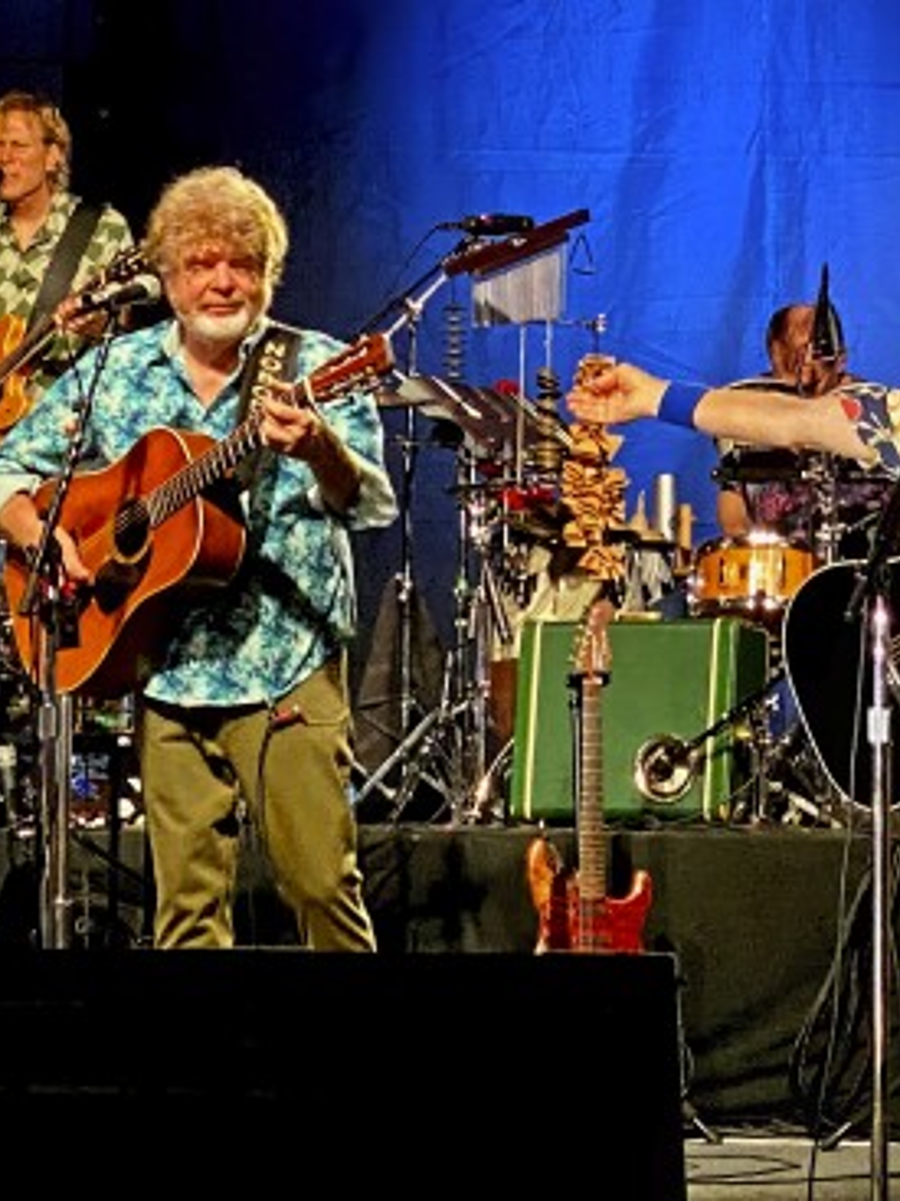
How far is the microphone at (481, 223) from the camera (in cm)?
908.6
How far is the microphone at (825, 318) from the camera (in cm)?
969.5
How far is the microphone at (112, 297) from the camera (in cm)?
609.0
